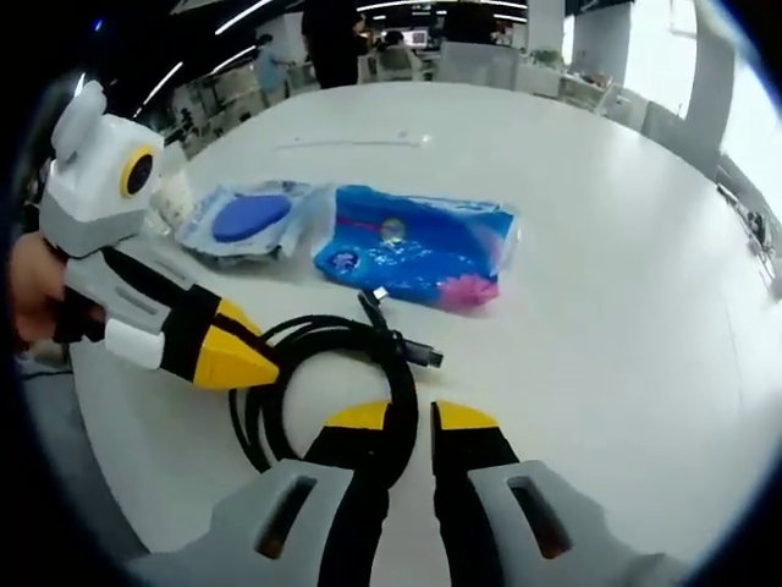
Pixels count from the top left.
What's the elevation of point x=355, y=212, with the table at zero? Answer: around 1in
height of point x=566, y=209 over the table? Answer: around 0in
